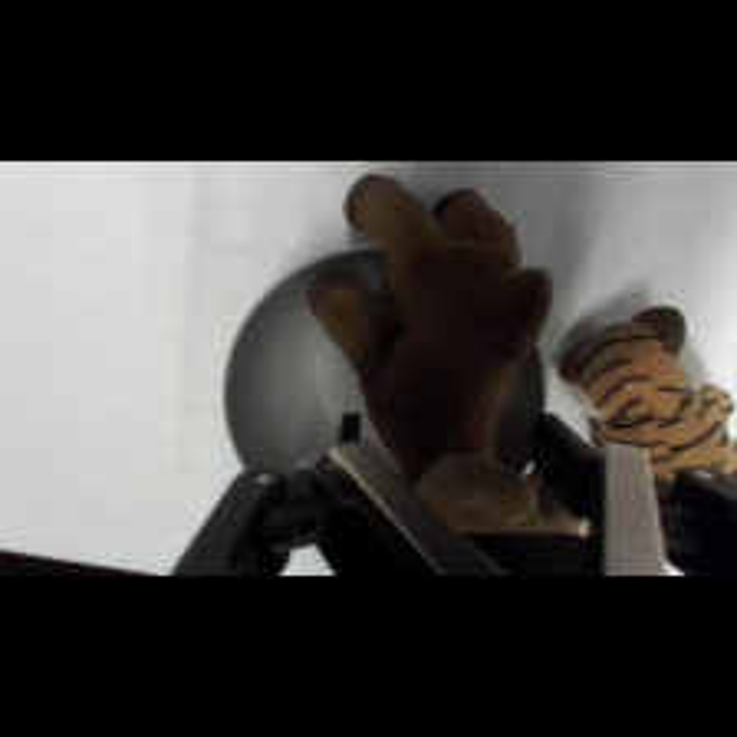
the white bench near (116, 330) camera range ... 274 mm.
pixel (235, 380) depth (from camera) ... 220 mm.
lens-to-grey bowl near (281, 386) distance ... 251 mm.
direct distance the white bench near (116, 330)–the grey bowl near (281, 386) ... 126 mm.
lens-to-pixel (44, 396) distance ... 290 mm.
